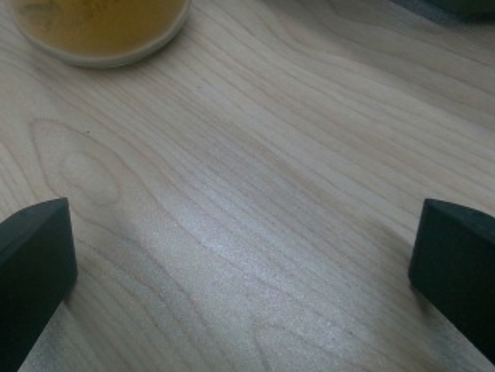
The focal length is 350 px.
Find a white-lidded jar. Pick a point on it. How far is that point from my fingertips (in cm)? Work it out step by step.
Where the fingertips would meet: at (238, 208), depth ≈ 11.2 cm
White-lidded jar: at (96, 31), depth ≈ 10.1 cm
Ahead = object depth − fingertip depth = 10.1 − 11.2 = -1.1 cm
Right of the fingertips ≈ -4.2 cm
Down from the fingertips ≈ -5.2 cm
Straight-line distance = √(ahead² + right² + down²) = √((-1.1)² + (-4.2)² + (-5.2)²) = 6.8 cm
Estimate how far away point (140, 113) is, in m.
0.110
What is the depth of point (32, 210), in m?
0.070
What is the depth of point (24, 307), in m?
0.060
